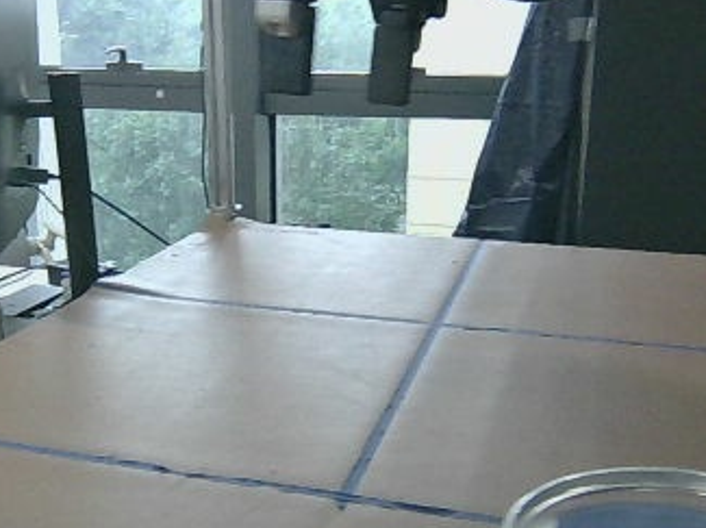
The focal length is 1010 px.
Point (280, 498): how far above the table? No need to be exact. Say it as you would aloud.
Zero centimetres.
